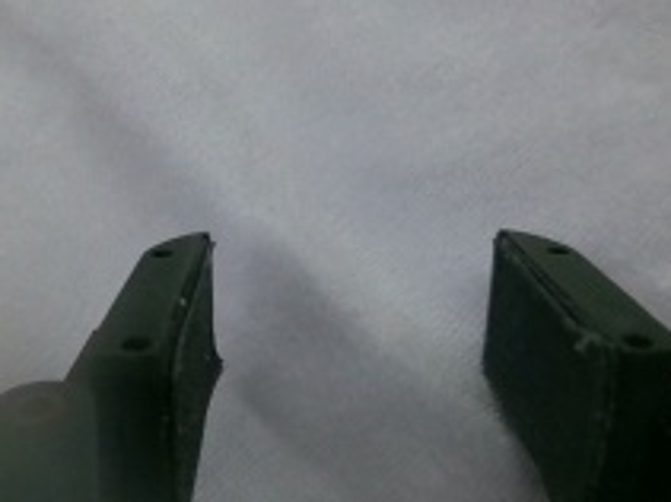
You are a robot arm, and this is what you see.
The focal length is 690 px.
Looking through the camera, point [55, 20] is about 18 centimetres away.
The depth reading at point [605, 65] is 15 centimetres.
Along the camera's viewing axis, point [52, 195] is 16 centimetres out.
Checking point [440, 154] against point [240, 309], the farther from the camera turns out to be point [440, 154].
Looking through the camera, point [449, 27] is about 16 centimetres away.
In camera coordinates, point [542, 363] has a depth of 9 centimetres.
